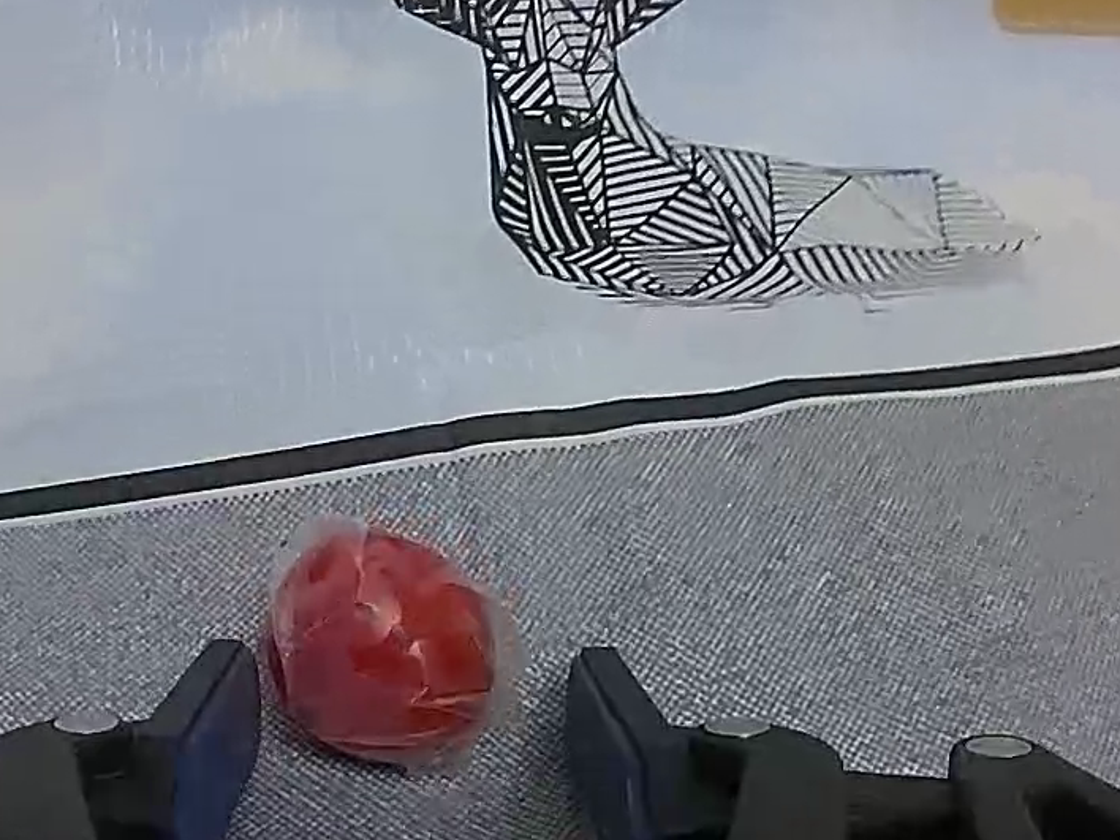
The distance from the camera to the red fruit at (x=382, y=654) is 13.6 centimeters.
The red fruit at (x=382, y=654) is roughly 2.9 centimeters across.
